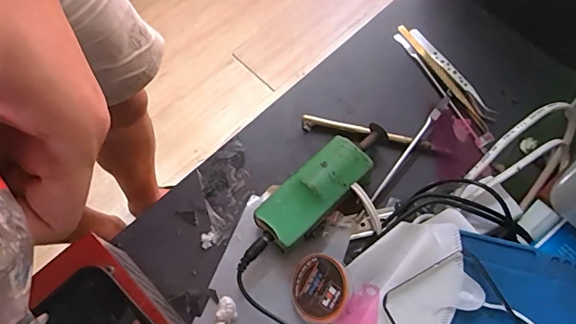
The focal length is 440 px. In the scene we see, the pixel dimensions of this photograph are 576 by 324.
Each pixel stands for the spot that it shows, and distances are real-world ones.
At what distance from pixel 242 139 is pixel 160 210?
9.1 cm

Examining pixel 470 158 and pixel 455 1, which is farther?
pixel 455 1

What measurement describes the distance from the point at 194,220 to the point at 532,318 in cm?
25.2

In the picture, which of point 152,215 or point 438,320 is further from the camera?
point 152,215

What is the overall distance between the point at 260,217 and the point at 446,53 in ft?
0.796

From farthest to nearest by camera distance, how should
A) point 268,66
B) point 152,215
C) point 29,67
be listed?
point 268,66 > point 152,215 > point 29,67

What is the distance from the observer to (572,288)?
0.920ft

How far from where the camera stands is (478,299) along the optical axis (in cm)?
28.8

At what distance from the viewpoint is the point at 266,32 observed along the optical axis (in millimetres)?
1412

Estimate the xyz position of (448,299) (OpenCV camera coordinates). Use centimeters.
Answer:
(10.9, 9.3, 29.4)

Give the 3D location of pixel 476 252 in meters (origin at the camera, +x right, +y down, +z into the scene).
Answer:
(0.129, 0.062, 0.299)

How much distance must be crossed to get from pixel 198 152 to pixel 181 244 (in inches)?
36.61

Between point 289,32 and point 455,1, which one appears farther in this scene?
point 289,32

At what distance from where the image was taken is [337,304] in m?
0.302

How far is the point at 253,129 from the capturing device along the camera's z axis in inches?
15.30

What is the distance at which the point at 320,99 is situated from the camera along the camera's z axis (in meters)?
0.406

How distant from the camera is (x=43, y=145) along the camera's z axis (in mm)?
173

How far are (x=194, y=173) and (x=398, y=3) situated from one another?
0.269 m

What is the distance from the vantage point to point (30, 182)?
0.176 m

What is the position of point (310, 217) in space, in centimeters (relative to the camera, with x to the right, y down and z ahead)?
(1.7, 4.2, 32.7)

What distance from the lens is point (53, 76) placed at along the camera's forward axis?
166mm

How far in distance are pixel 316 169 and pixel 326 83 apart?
0.108 metres

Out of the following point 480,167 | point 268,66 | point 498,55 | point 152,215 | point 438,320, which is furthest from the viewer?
point 268,66
